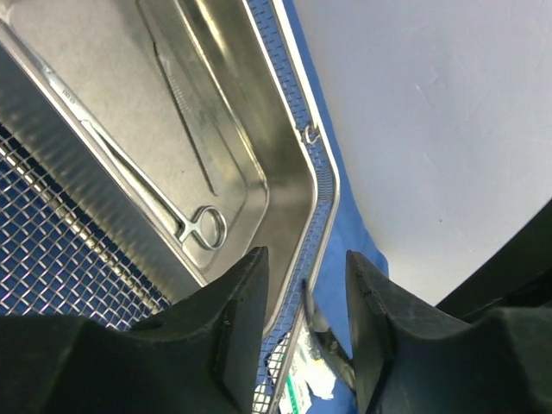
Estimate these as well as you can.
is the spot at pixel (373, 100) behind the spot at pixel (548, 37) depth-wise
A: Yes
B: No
A: Yes
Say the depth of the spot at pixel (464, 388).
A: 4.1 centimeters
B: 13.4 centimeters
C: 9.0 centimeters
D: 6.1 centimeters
A: 4.1 centimeters
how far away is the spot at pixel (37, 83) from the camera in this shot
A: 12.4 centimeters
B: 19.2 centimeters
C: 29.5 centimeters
A: 12.4 centimeters
